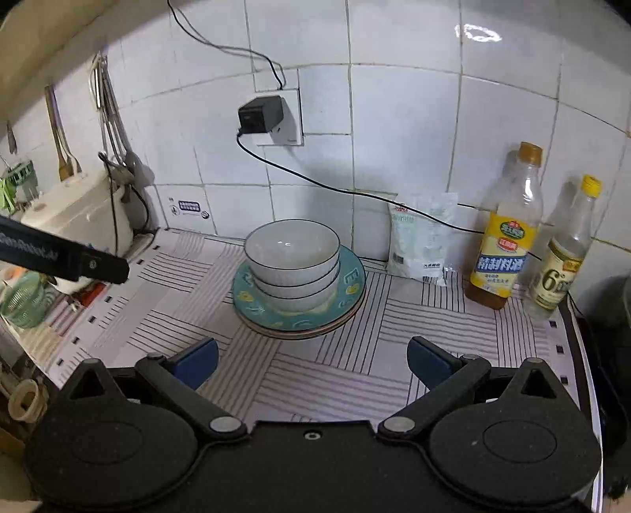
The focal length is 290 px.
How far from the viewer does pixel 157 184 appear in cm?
57.1

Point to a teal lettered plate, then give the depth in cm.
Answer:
[347, 294], 41.6 cm

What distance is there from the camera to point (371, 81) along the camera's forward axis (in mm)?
323

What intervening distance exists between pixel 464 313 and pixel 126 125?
29.45 inches

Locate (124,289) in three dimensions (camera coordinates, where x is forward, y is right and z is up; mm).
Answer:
(499, -377, -30)

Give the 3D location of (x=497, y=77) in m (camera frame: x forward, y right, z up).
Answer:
(0.255, 0.240, 0.254)

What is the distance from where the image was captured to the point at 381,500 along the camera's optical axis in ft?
0.121

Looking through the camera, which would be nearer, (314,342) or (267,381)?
(267,381)

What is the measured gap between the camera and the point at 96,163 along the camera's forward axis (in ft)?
1.881

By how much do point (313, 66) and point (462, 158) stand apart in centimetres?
24.5

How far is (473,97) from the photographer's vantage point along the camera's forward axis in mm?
289

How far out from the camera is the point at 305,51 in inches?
12.50

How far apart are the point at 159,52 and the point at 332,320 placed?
1.769 ft

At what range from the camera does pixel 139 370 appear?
3.02 inches

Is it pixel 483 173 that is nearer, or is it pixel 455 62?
pixel 455 62

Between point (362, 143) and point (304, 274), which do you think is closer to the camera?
point (304, 274)

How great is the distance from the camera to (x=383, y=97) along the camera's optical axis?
334mm

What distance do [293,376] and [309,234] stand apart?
18.6 cm
